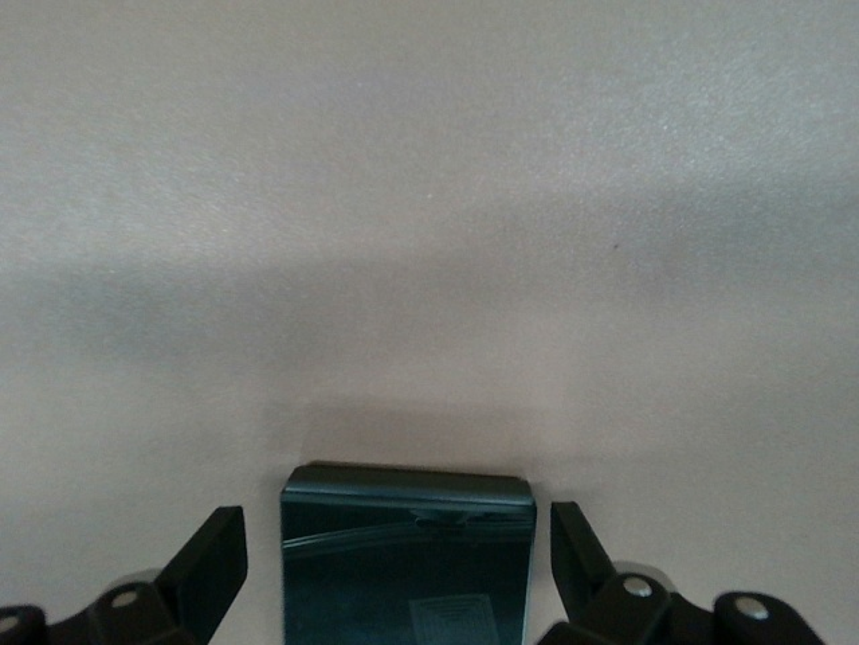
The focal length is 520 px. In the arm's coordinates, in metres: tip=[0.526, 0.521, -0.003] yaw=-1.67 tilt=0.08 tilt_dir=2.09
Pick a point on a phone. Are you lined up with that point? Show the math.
Phone: pixel (408, 559)
Going straight down, the gripper lands at: (398, 513)
Offset right in the picture ≈ 0.005 m
Offset up in the picture ≈ -0.002 m
Picture right, in the arm's axes = (cos(yaw), sin(yaw)) = (cos(-1.67), sin(-1.67)) = (-0.099, -0.995)
Picture up, in the arm's axes = (-sin(yaw), cos(yaw)) = (0.995, -0.099)
Move = offset right × picture right + offset up × picture up = 0.005 × (-0.099, -0.995) + (-0.002) × (0.995, -0.099) = (-0.002, -0.005) m
Target = tip + move = (0.526, 0.521) + (-0.002, -0.005) = (0.524, 0.516) m
Distance to move = √((-0.002)² + (-0.005)²) = 0.005 m
Lined up (within 0.02 m)? 0.005 < 0.02, so yes
